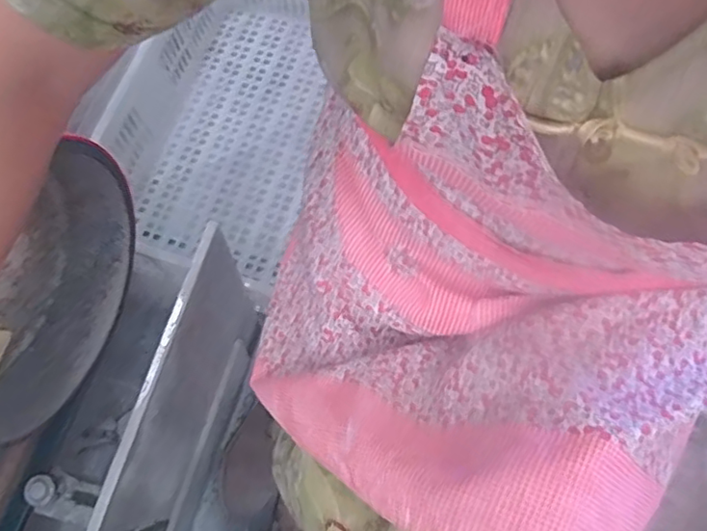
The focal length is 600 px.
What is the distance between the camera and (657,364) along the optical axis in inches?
13.19

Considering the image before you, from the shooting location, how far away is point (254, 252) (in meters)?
0.998

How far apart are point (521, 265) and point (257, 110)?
0.862 metres

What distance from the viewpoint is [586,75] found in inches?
8.37

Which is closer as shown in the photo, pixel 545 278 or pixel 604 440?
pixel 604 440

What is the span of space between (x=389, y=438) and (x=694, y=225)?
0.623ft

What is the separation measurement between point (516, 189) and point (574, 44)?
68 millimetres

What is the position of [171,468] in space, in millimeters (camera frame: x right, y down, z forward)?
(-212, 237, 691)

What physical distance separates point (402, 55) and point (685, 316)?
0.234m

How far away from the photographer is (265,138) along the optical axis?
3.560ft

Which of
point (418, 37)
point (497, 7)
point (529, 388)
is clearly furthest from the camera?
point (529, 388)

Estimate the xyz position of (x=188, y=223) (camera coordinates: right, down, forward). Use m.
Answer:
(-0.288, -0.074, 1.041)

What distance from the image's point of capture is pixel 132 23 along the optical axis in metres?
0.238

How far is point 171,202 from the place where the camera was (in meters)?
1.043

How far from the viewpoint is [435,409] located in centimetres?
36.2

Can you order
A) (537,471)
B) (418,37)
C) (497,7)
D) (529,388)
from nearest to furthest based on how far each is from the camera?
(497,7)
(418,37)
(537,471)
(529,388)

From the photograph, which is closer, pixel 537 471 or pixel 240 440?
pixel 537 471

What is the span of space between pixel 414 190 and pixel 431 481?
0.165 metres

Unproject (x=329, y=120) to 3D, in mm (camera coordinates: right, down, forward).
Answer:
(-17, -105, 438)

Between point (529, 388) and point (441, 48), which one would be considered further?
point (529, 388)

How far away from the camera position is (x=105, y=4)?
224 mm

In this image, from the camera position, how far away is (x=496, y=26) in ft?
0.652

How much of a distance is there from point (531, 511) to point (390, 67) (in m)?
0.206
